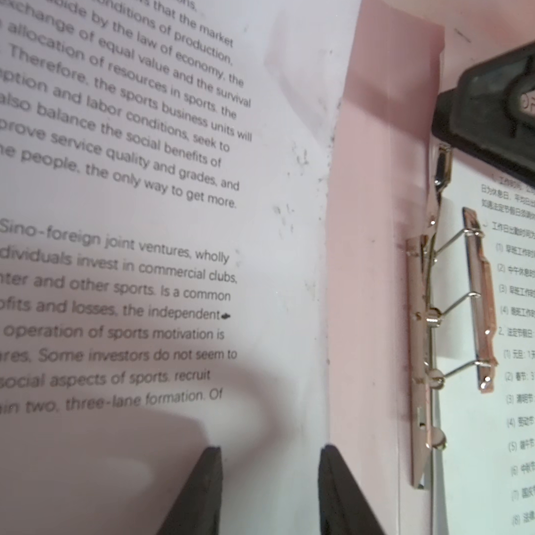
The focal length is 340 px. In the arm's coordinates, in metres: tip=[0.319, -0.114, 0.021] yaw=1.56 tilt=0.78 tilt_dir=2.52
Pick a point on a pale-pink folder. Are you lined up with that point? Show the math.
Pale-pink folder: at (369, 296)
Going straight down, the gripper lands at: (243, 459)
Offset right in the picture: about 0.052 m
Offset up in the picture: about 0.050 m
Picture right, in the arm's axes = (cos(yaw), sin(yaw)) = (cos(1.56), sin(1.56)) = (0.011, 1.000)
Picture up, in the arm's axes = (-sin(yaw), cos(yaw)) = (-1.000, 0.011)
Move = offset right * picture right + offset up * picture up = 0.052 * (0.011, 1.000) + 0.050 * (-1.000, 0.011) = (-0.049, 0.053) m
New position = tip + move = (0.319, -0.114) + (-0.049, 0.053) = (0.270, -0.061) m
Distance to move = sqrt((-0.049)^2 + 0.053^2) = 0.072 m
Lined up (within 0.02 m)? 0.072 >= 0.02, so no
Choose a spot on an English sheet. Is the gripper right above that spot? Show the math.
English sheet: at (41, 243)
Going straight down, the gripper lands at: (243, 459)
Offset right in the picture: about -0.057 m
Offset up in the picture: about 0.056 m
Picture right, in the arm's axes = (cos(yaw), sin(yaw)) = (cos(1.56), sin(1.56)) = (0.011, 1.000)
Picture up, in the arm's axes = (-sin(yaw), cos(yaw)) = (-1.000, 0.011)
Move = offset right * picture right + offset up * picture up = -0.057 * (0.011, 1.000) + 0.056 * (-1.000, 0.011) = (-0.057, -0.056) m
New position = tip + move = (0.319, -0.114) + (-0.057, -0.056) = (0.262, -0.170) m
Distance to move = sqrt((-0.057)^2 + (-0.056)^2) = 0.080 m
Lined up (within 0.02 m)? 0.080 >= 0.02, so no
